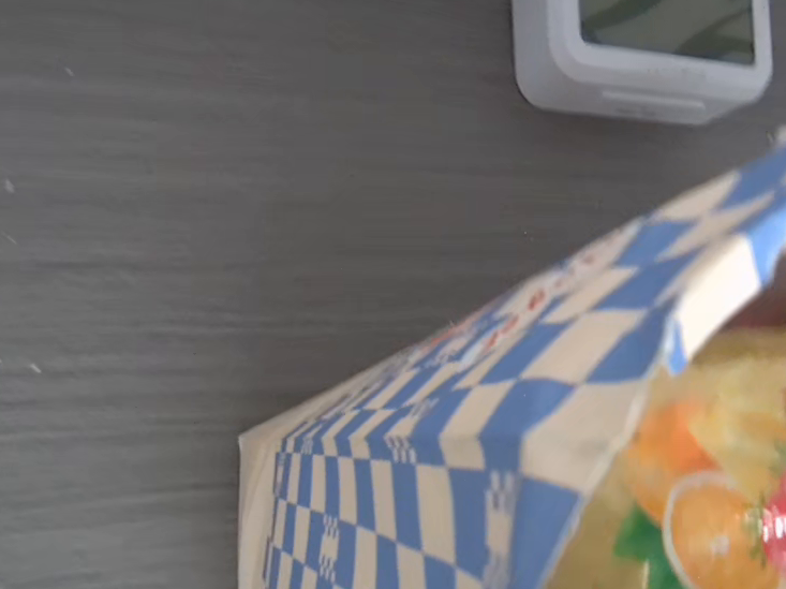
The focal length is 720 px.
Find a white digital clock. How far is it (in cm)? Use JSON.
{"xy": [636, 16], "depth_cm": 36.8}
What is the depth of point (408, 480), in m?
0.10
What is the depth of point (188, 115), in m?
0.34
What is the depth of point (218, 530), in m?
0.32
